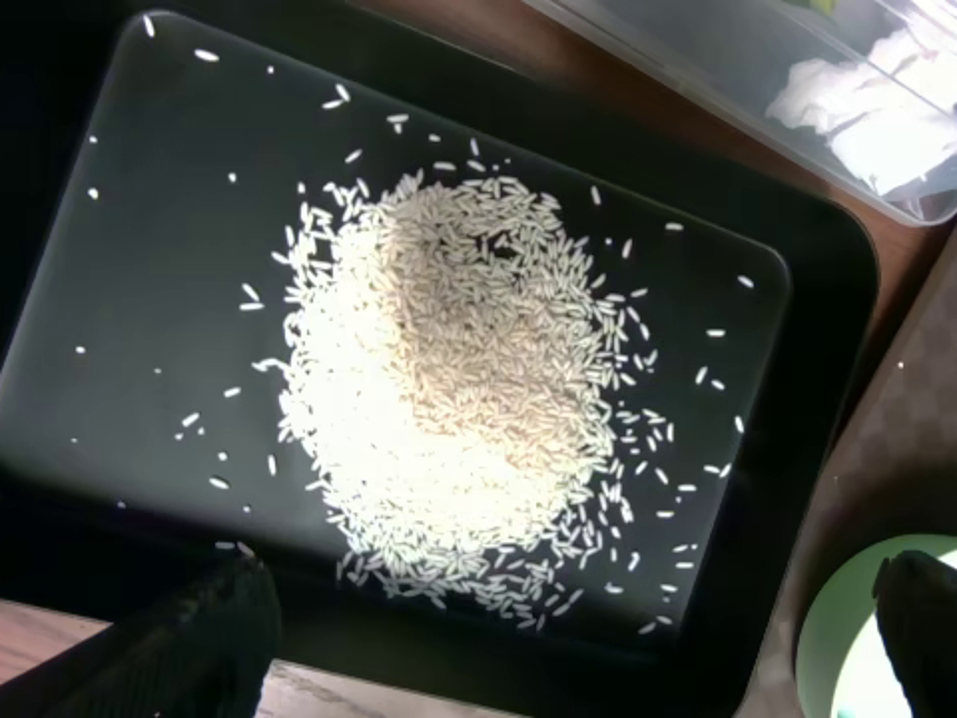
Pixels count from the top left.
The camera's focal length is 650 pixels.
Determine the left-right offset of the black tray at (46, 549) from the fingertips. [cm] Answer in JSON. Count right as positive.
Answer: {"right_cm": -16.3}
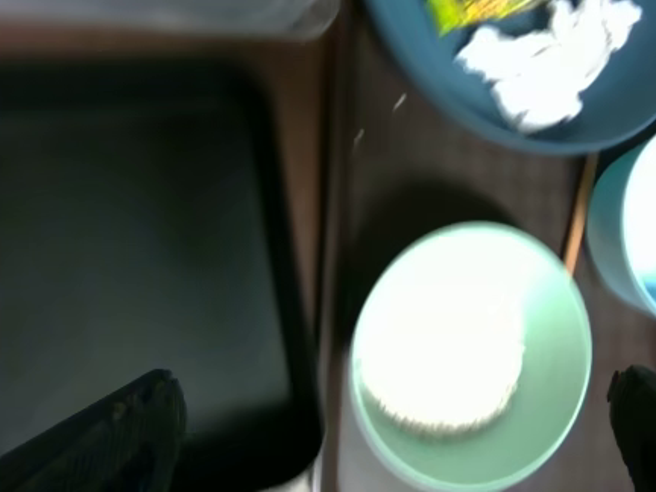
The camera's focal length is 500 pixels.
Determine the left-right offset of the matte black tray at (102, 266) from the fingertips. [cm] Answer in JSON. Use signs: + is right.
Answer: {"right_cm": -13.1}
